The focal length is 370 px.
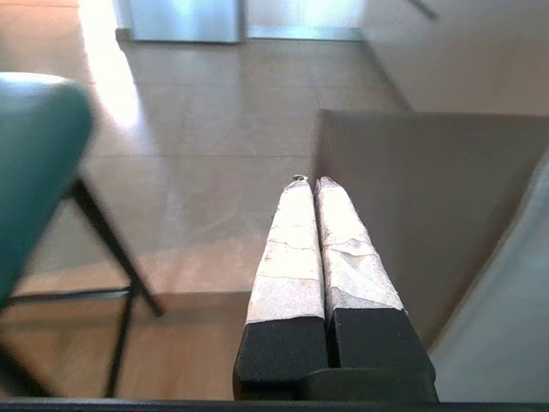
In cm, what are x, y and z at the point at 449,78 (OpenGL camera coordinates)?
(61.3, 44.4, -127.2)

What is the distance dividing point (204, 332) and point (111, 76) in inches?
58.63

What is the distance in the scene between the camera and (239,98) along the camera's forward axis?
5.792 feet

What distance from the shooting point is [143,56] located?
80.77 inches

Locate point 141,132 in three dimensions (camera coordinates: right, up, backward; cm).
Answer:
(-53.9, 29.9, -151.0)

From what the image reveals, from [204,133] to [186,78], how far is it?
1.688 feet

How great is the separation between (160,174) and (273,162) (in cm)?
41.8

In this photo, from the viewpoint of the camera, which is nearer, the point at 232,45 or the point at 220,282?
the point at 220,282

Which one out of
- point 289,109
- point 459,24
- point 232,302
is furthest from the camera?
point 289,109

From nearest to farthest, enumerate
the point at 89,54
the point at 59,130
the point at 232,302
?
1. the point at 59,130
2. the point at 232,302
3. the point at 89,54

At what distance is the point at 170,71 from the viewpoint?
1.93 m

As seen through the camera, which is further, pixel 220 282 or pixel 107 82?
pixel 107 82

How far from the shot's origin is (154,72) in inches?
75.19

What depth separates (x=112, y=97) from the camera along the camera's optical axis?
170.1cm

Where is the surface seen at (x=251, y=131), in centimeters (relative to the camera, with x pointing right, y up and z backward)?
(-9.3, 31.2, -155.9)

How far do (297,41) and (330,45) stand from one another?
0.21 m

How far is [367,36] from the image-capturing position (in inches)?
85.43

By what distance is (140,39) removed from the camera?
2186mm

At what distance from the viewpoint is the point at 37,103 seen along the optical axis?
0.44 metres

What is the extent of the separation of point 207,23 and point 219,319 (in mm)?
1828

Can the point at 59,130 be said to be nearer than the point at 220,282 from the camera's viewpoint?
Yes

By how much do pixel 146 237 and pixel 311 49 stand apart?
65.15 inches

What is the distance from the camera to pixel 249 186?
1.30 m
